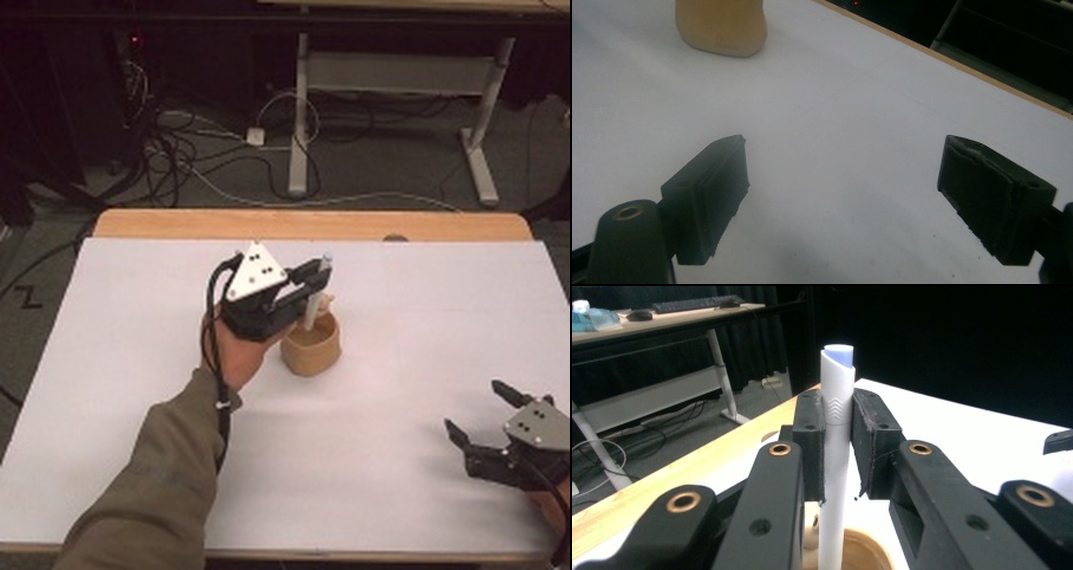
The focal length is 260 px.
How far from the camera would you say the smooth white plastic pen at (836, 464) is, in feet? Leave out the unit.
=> 0.4
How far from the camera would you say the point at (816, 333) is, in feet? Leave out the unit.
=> 3.7
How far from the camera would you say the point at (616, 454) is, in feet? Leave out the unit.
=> 4.6
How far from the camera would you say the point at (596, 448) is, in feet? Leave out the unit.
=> 4.0
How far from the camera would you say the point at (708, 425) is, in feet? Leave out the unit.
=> 5.7
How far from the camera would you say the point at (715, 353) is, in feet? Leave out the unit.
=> 5.0
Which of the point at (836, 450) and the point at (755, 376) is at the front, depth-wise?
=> point at (836, 450)
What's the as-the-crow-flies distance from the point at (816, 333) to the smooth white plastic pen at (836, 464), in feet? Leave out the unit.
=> 3.6
